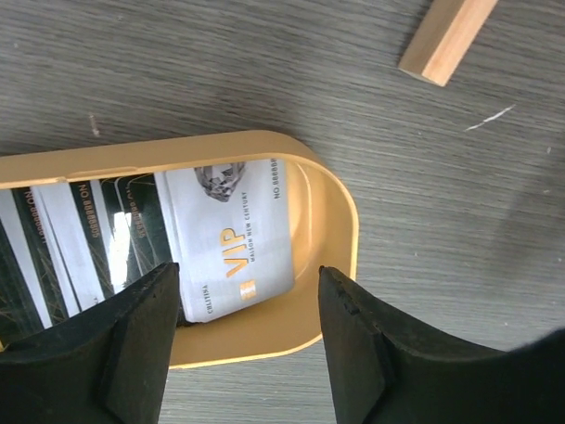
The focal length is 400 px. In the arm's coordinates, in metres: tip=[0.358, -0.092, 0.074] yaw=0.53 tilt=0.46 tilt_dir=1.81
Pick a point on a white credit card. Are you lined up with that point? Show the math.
White credit card: pixel (223, 200)
Going straight down, the gripper lands at: (236, 227)
Error right in the picture ≈ -0.006 m
Error up in the picture ≈ 0.014 m
Picture right, in the arm's axes = (cos(yaw), sin(yaw)) = (cos(0.53), sin(0.53)) = (0.863, 0.506)
Picture up, in the arm's axes = (-sin(yaw), cos(yaw)) = (-0.506, 0.863)
Move = error right × picture right + error up × picture up = -0.006 × (0.863, 0.506) + 0.014 × (-0.506, 0.863) = (-0.012, 0.009) m
Target = tip + move = (0.358, -0.092) + (-0.012, 0.009) = (0.346, -0.083) m
Length of the move = √((-0.012)² + 0.009²) = 0.015 m
Lined up (within 0.02 m)? 0.015 < 0.02, so yes
